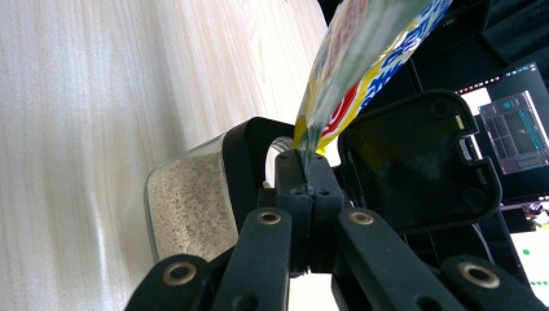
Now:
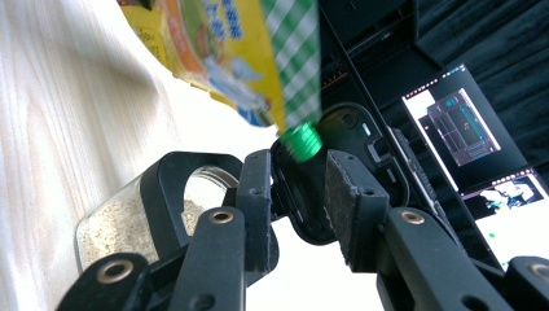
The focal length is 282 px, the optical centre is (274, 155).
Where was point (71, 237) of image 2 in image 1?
[142, 187]
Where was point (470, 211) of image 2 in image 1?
[506, 223]
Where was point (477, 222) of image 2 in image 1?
[512, 235]
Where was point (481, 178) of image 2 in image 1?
[527, 190]
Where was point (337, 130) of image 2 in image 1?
[422, 119]
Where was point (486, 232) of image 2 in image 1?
[520, 248]
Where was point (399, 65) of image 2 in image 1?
[457, 56]
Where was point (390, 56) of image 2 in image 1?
[449, 45]
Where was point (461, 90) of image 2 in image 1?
[525, 92]
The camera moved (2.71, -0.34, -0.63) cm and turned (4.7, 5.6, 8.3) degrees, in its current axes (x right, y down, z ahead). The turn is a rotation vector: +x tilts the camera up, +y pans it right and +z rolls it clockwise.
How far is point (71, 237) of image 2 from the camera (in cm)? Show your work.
In image 1: (142, 187)
Lens distortion: small
Corrected for the turn = (142, 187) rotated by (-4.7, -5.6, -8.3) degrees = (113, 235)
Shift in x = 113 - 71 = 42 px
Pixels from centre = 113 - 274 = -161 px
Depth = (focal length * move right - pixels from centre * move ahead) / shift = (282 * 2.71 - (-161) * (-0.63)) / 42 = (764.22 - 101.43) / 42 = 662.79 / 42 = 15.8 cm
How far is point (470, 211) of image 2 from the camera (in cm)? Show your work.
In image 1: (506, 223)
Lens distortion: small
Corrected for the turn = (506, 223) rotated by (-4.7, -5.6, -8.3) degrees = (475, 211)
Shift in x = 475 - 470 = 5 px, too small to triangulate
Estimated depth: about 160.8 cm
